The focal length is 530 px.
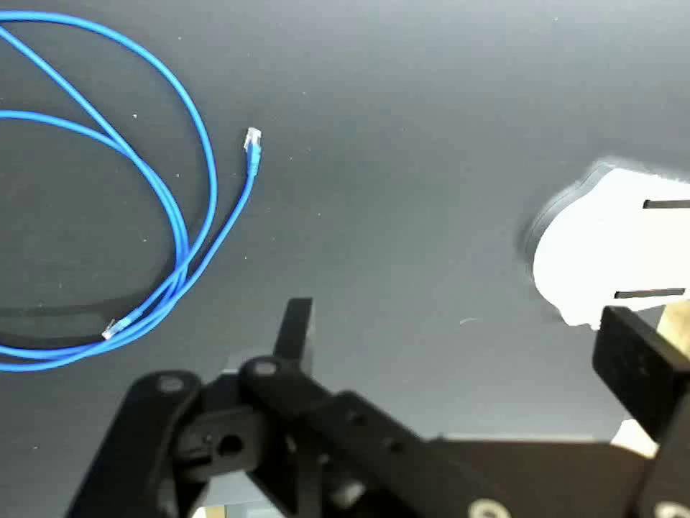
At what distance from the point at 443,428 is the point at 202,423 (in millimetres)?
629

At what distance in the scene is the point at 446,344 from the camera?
2.043 ft

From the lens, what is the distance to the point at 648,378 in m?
0.130

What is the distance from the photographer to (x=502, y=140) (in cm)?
52.0

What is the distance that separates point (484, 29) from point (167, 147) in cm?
30.0

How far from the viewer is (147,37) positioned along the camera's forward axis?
1.399 feet

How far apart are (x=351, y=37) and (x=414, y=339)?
0.333m

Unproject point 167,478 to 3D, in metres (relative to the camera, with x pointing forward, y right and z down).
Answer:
(0.085, -0.028, 0.035)

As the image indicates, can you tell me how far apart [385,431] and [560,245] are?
533 millimetres

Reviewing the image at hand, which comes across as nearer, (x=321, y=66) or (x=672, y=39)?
(x=321, y=66)

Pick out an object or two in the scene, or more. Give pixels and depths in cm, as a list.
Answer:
- free plug (252, 139): 46.9 cm
- white slotted plate (629, 245): 58.2 cm

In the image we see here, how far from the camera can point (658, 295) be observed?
0.623 m

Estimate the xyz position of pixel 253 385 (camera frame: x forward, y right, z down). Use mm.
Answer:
(109, -19, 26)

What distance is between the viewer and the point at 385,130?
1.620 feet

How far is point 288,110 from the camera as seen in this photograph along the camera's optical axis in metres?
0.471

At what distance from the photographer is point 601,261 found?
0.584 metres

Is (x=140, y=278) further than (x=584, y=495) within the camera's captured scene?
Yes
